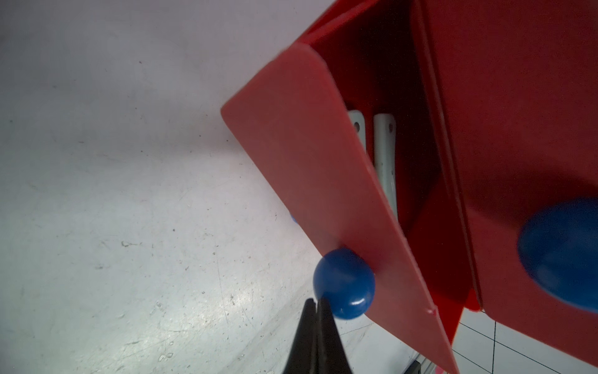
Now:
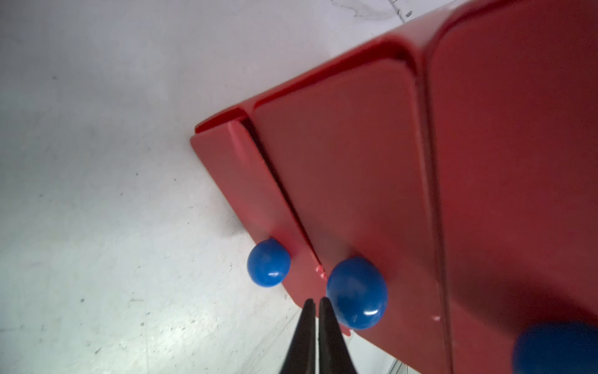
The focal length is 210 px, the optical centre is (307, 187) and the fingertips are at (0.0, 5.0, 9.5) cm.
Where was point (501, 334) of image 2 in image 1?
[511, 227]
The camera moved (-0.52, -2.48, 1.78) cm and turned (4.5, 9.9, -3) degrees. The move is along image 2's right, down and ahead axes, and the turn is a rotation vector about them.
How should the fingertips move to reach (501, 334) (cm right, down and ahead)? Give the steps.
Same point in image 1: (511, 227)
Lens distortion: small
With the camera's turn undone = (511, 227) rotated by (-4.5, -9.9, 3) degrees = (451, 246)
Parallax in y = 246 - 334 = -88 px
Pixels from centre = 246 - 187 = 59 px
Depth = (focal length * move down - pixels from centre * move ahead) / parallax = (210 * (-2.48) - 59 * 1.78) / (-88) = (-520.8 - 105.02) / (-88) = -625.82 / (-88) = 7.1 cm
Right of the camera: about 6.6 cm
Down from the camera: about 4.7 cm
From the fingertips = (right, down, depth) - fingertips = (6.6, 4.7, 7.1) - (0.0, 5.0, 9.5) = (6.6, -0.3, -2.4) cm
Would closing now pinch that exact spot? no
